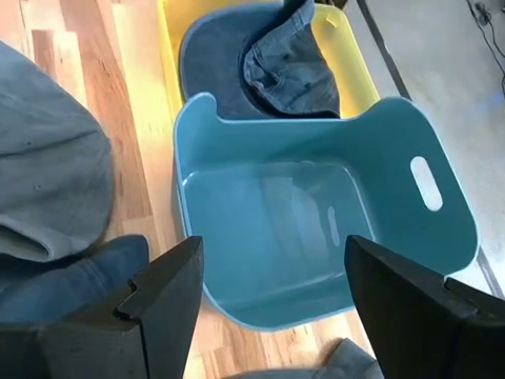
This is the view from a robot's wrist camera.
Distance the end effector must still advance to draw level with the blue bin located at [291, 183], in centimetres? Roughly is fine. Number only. 29
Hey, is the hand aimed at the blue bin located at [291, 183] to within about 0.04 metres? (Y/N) N
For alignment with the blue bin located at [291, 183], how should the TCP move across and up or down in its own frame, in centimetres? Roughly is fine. right 4 and down 8
